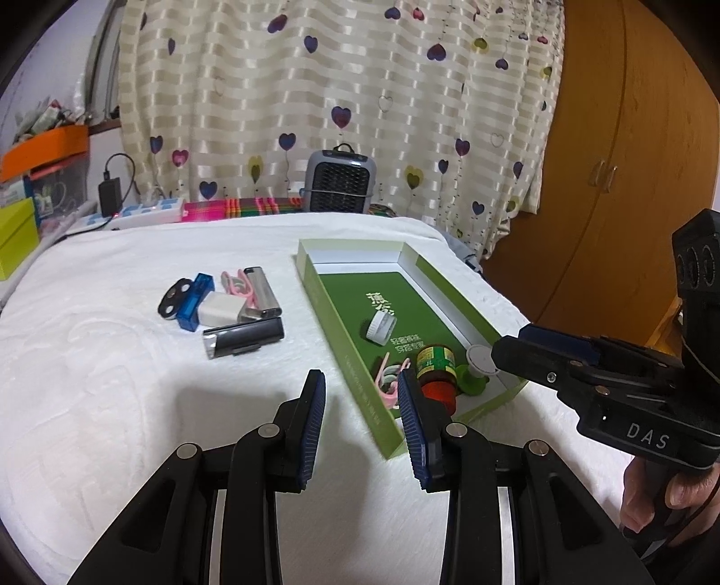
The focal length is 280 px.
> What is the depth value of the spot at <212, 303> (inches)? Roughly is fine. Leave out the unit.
9
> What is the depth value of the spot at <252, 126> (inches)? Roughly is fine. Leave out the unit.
21
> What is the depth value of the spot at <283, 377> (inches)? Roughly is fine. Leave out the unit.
8
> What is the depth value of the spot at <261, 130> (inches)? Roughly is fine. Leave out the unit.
22
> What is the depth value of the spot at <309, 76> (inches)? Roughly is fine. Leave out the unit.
19
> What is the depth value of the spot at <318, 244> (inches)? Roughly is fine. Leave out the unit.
12
